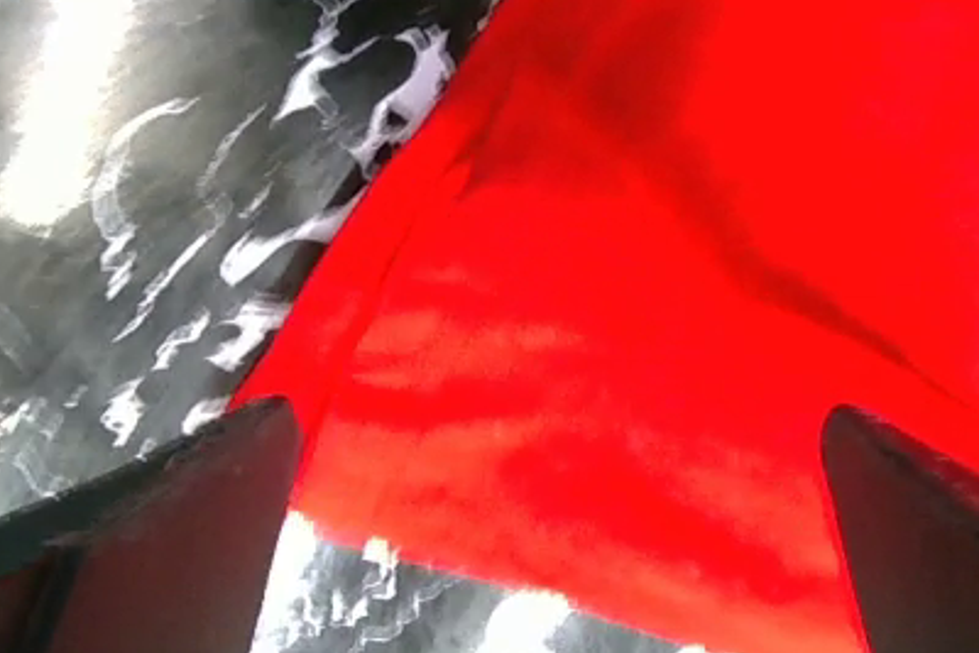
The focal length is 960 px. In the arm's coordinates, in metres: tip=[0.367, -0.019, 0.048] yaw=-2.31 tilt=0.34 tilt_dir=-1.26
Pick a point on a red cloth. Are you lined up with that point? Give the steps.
Red cloth: pixel (906, 86)
Going straight down, the gripper lands at: (527, 299)
Offset right in the picture ≈ 0.068 m
Offset up in the picture ≈ 0.039 m
Picture right, in the arm's axes = (cos(yaw), sin(yaw)) = (cos(-2.31), sin(-2.31)) = (-0.674, -0.739)
Picture up, in the arm's axes = (-sin(yaw), cos(yaw)) = (0.739, -0.674)
Move = offset right × picture right + offset up × picture up = 0.068 × (-0.674, -0.739) + 0.039 × (0.739, -0.674) = (-0.017, -0.077) m
Goal = tip + move = (0.367, -0.019) + (-0.017, -0.077) = (0.350, -0.096) m
Distance to move = √((-0.017)² + (-0.077)²) = 0.079 m
Lined up (within 0.02 m)? 0.079 ≥ 0.02, so no
